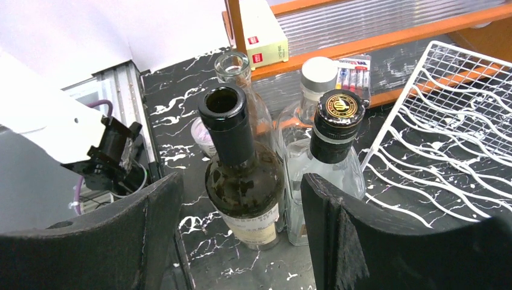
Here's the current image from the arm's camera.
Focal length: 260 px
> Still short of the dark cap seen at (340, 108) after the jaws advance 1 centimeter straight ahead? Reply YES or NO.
YES.
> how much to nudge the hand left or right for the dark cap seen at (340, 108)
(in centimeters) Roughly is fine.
6 centimeters right.
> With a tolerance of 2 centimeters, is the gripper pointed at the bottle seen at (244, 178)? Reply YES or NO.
NO.
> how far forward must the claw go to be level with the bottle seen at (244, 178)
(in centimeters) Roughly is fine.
About 3 centimeters.
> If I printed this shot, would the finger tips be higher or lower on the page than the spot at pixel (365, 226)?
Higher.
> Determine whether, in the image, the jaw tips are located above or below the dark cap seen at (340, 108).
Below.
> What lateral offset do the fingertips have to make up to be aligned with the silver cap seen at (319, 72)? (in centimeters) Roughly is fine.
7 centimeters right.
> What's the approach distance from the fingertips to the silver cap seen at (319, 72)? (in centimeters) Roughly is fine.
About 12 centimeters.
